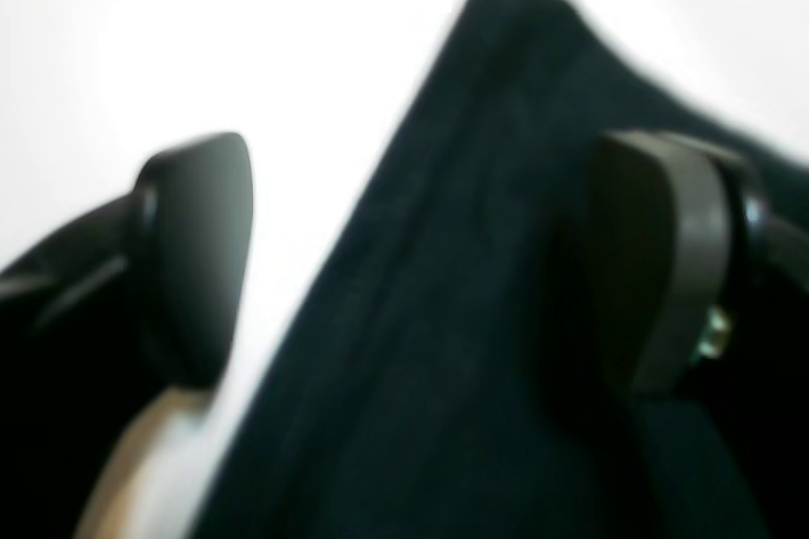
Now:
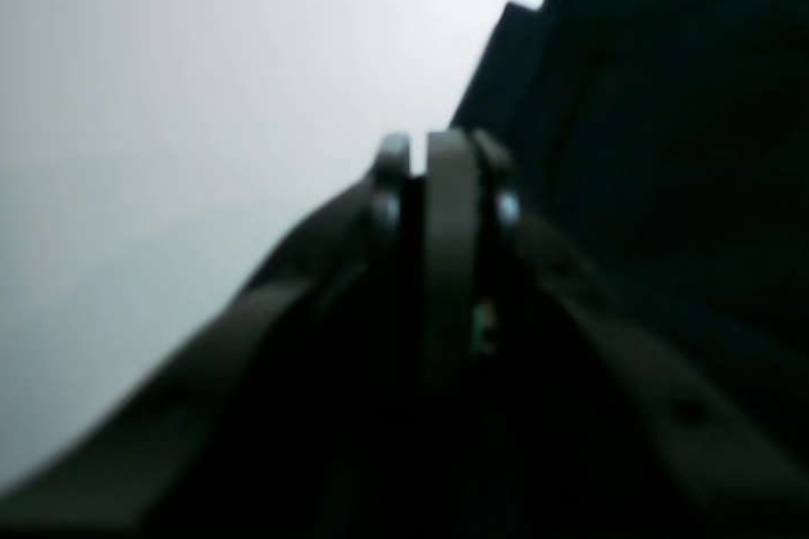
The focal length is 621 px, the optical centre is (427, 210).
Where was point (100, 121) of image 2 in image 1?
out of view
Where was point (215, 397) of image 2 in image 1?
on the gripper
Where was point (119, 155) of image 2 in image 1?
out of view
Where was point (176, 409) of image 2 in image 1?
on the gripper
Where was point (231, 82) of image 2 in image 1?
out of view
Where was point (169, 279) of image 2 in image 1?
out of view
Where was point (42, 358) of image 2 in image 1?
out of view
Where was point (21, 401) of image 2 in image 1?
out of view
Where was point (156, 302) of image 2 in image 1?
out of view
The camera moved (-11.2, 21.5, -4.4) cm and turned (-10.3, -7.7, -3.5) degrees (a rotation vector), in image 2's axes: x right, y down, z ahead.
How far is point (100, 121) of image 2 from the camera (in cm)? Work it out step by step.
Same point in image 1: out of view, so can't triangulate
Depth by eye ~ 16.2 cm
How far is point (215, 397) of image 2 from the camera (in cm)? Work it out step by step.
Same point in image 1: it moves with the camera, so can't triangulate
Depth by eye ~ 6.2 cm
